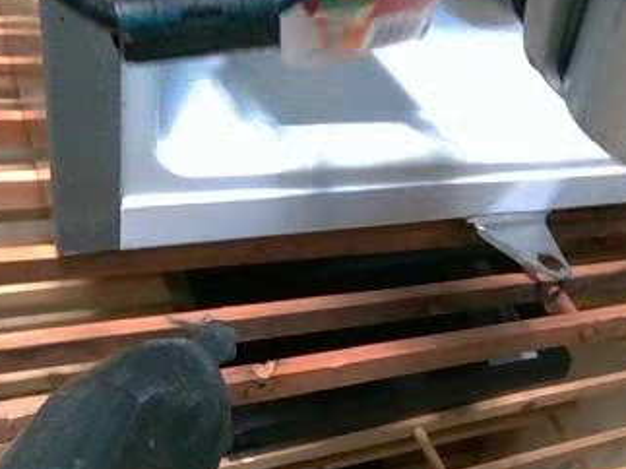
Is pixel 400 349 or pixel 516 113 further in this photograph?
pixel 516 113

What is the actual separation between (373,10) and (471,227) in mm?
123

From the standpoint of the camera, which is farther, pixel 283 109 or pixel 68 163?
pixel 283 109

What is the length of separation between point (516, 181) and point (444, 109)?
4.8 centimetres

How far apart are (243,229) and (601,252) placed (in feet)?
0.64

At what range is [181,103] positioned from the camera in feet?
1.06

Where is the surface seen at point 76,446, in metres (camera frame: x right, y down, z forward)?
(-0.020, 0.019, 0.070)

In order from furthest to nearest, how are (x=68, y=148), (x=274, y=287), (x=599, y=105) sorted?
(x=274, y=287) > (x=68, y=148) > (x=599, y=105)

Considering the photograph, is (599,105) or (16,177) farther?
(16,177)

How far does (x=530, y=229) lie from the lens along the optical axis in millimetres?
366

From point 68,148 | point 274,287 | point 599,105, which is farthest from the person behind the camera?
point 274,287

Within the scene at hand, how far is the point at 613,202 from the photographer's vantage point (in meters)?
0.40

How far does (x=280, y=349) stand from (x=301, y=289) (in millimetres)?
33

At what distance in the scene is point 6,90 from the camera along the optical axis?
15.24 inches

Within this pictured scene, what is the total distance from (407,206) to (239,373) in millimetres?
110

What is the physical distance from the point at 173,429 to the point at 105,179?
21.0 centimetres

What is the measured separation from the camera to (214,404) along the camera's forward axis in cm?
9.4

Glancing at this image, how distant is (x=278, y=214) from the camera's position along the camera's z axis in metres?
0.32

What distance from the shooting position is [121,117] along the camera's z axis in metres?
0.27

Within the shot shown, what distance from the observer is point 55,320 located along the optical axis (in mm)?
313

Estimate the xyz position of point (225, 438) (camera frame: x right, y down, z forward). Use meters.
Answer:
(-0.011, 0.026, 0.101)

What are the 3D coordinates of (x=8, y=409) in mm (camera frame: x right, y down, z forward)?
(-92, 53, 246)

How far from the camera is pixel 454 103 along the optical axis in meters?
0.37
